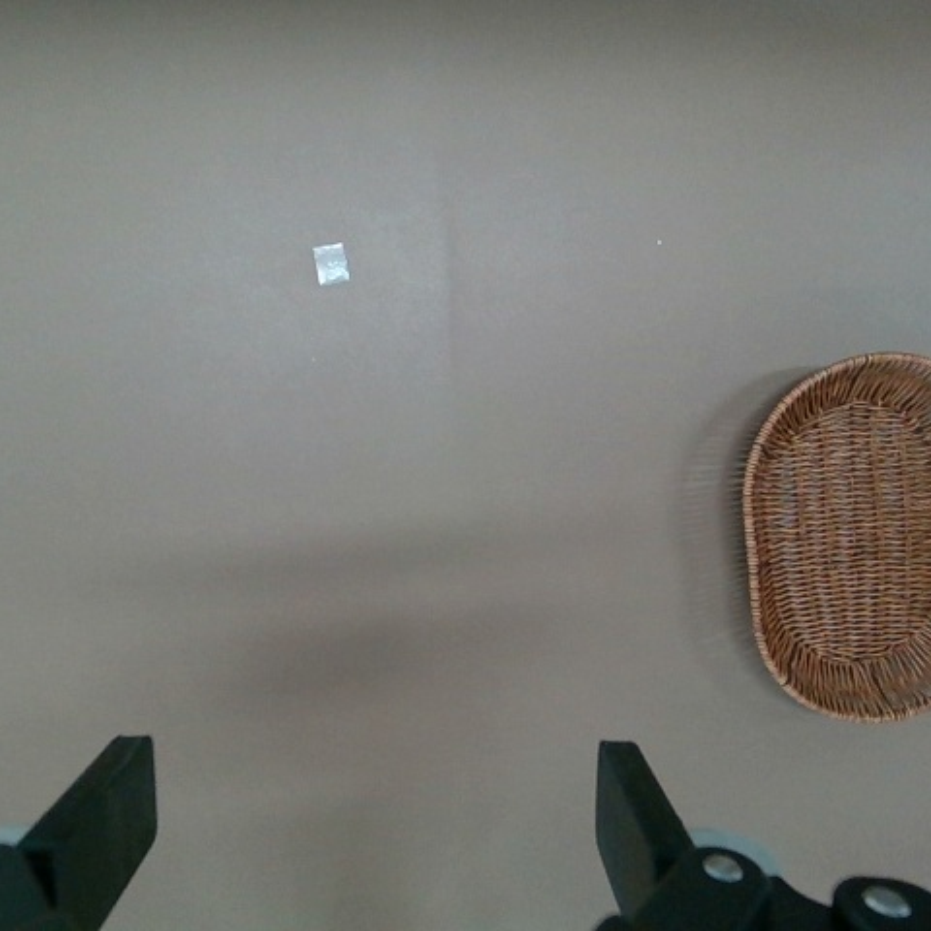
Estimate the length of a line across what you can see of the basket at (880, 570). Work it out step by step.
Actual span ≈ 29.3 cm
Edges: (876, 353), (884, 718)
Apparent span = √((884 − 876)² + (718 − 353)²) = 365 px
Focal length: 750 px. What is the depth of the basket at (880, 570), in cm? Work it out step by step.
Depth = focal length × actual span / apparent span = 750 × 29.3 / 365 = 60.2 cm
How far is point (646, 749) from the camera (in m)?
0.65
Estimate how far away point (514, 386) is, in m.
0.60
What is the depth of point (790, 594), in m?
0.63
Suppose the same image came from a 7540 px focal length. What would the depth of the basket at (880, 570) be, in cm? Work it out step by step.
Depth = focal length × actual span / apparent span = 7540 × 29.3 / 365 = 605.3 cm
